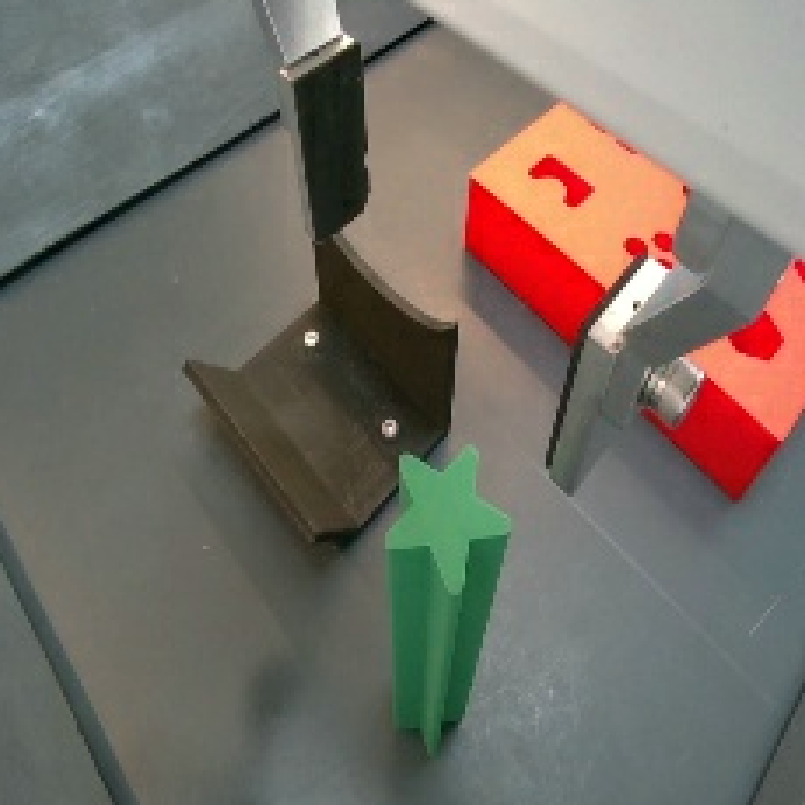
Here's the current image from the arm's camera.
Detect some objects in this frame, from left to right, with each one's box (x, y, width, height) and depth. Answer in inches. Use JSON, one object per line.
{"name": "black plastic bracket", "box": [186, 238, 272, 304], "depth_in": 13.4}
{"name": "green star-shaped prism", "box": [385, 448, 126, 304], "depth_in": 5.7}

